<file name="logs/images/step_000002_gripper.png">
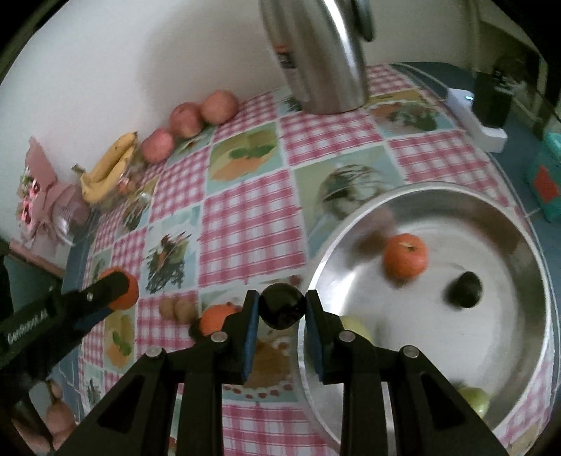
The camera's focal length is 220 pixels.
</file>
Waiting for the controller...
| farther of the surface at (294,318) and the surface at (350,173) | the surface at (350,173) |
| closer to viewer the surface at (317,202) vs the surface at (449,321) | the surface at (449,321) |
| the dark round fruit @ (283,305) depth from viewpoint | 4.3 inches |
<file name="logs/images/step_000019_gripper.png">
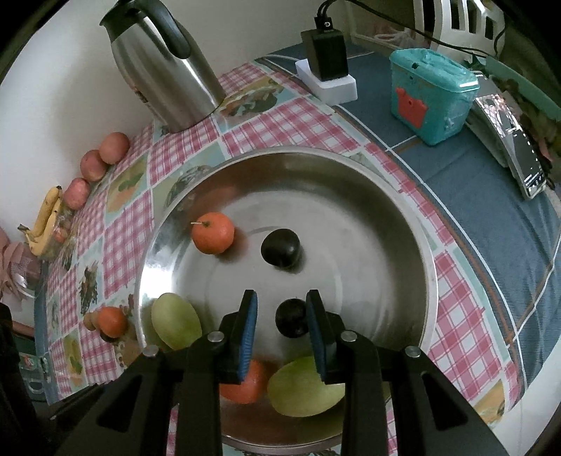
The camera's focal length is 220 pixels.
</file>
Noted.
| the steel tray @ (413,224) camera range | 4.5 inches |
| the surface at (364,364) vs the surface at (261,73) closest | the surface at (364,364) |
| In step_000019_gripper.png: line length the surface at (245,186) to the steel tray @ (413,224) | 5.6 inches |
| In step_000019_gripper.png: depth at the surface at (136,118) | 13.5 inches |
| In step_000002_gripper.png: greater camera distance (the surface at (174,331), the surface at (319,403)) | the surface at (174,331) |
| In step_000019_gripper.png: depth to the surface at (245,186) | 7.4 inches |
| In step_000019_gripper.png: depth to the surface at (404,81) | 5.2 inches |
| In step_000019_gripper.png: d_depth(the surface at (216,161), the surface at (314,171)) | 2.7 inches |
